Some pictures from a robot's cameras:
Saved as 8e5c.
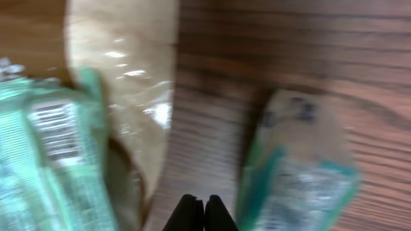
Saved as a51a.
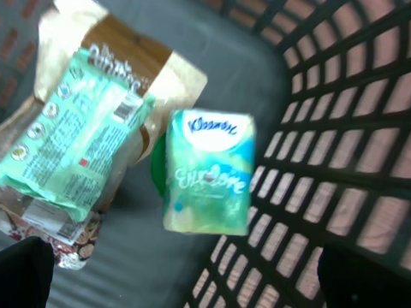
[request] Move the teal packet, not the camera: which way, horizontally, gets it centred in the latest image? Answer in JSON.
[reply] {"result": "right"}
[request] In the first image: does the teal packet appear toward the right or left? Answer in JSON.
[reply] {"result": "right"}
